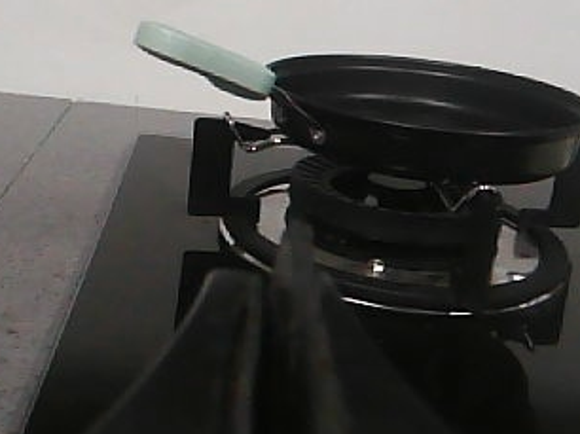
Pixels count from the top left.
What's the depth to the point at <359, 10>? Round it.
72cm

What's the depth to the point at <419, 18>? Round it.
72cm

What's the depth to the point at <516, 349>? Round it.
40cm

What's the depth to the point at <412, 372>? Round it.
37cm

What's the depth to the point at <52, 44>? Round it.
71cm

